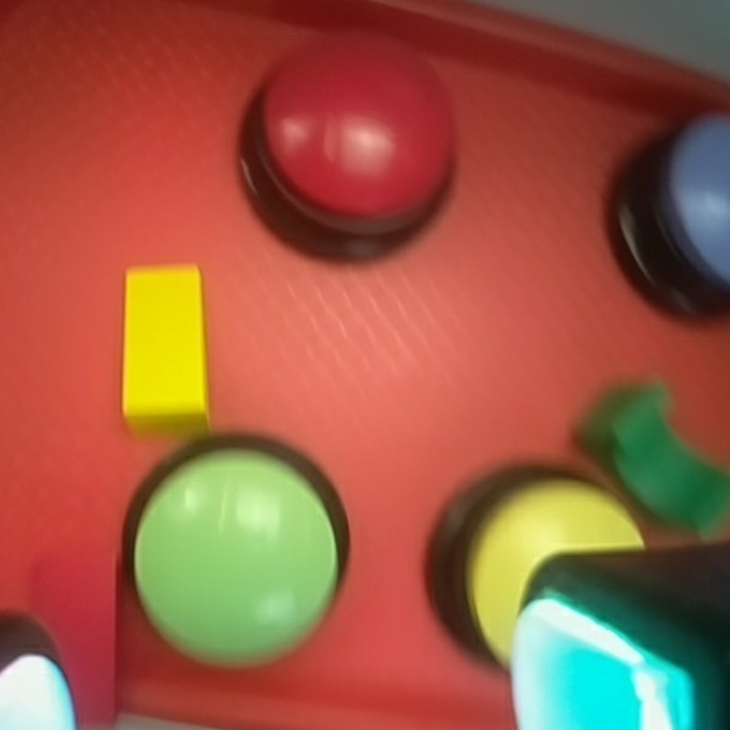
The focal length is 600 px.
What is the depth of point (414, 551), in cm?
24.4
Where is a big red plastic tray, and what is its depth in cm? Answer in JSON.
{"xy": [69, 153], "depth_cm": 23.7}
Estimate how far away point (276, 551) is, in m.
0.206
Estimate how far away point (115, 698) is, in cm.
21.3
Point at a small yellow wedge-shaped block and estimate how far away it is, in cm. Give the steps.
Pixel: (167, 385)
Endpoints: (165, 267), (165, 433)
Apparent span = 433 − 267 = 166 px
Actual span ≈ 6.4 cm
Depth = focal length × actual span ÷ apparent span = 600 × 6.4 ÷ 166 = 23.1 cm
